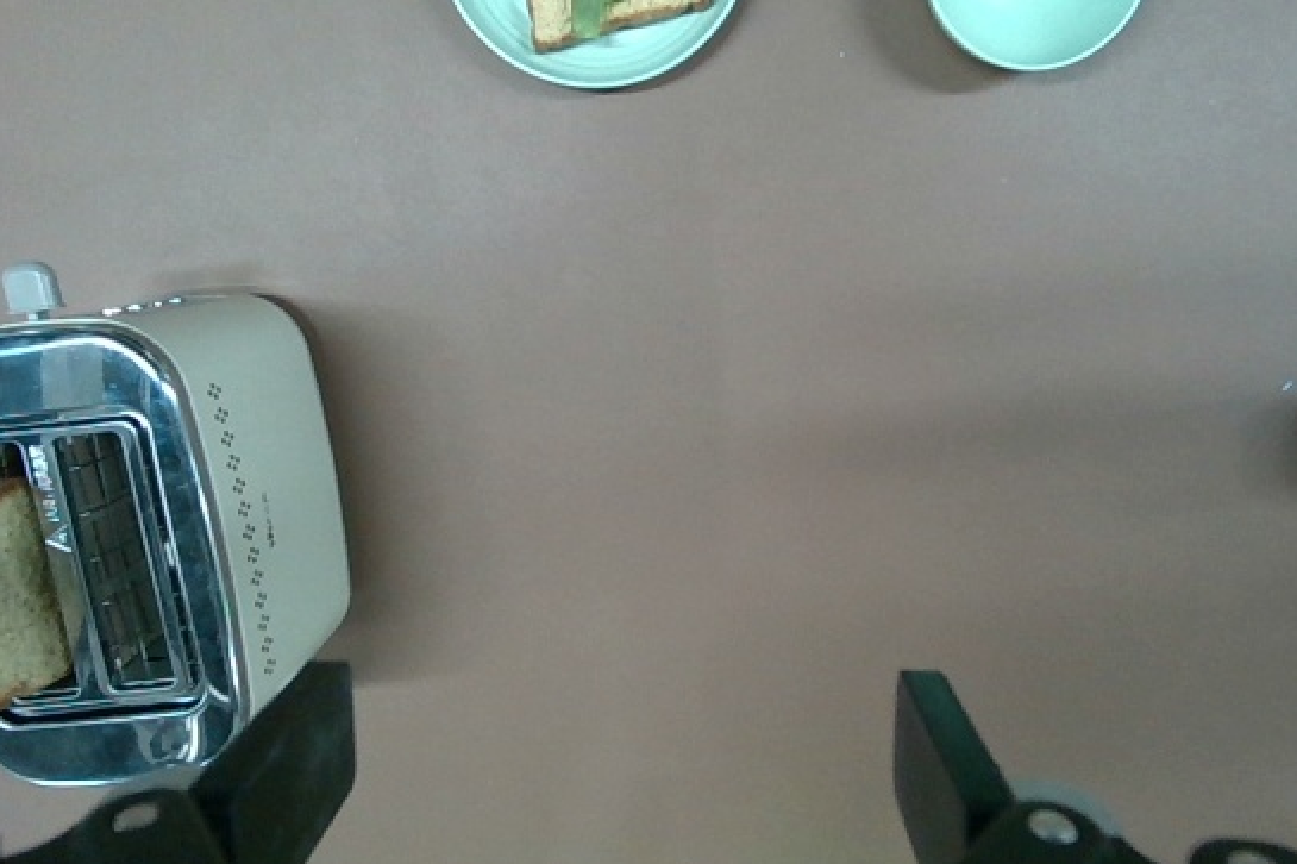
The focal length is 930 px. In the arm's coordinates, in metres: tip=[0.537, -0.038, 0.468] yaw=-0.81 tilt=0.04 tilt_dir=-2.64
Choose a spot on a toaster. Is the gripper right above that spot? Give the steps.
Toaster: pixel (160, 422)
Spot straight below the gripper: (676, 375)
Error right in the picture ≈ -0.255 m
Error up in the picture ≈ 0.004 m
Picture right, in the arm's axes = (cos(yaw), sin(yaw)) = (cos(-0.81), sin(-0.81)) = (0.689, -0.724)
Picture up, in the arm's axes = (-sin(yaw), cos(yaw)) = (0.724, 0.689)
Move = error right · picture right + error up · picture up = -0.255 · (0.689, -0.724) + 0.004 · (0.724, 0.689) = (-0.173, 0.187) m
Target = tip + move = (0.537, -0.038) + (-0.173, 0.187) = (0.364, 0.149) m
Length of the move = √((-0.173)² + 0.187²) = 0.255 m
Lined up (within 0.02 m)? 0.255 ≥ 0.02, so no
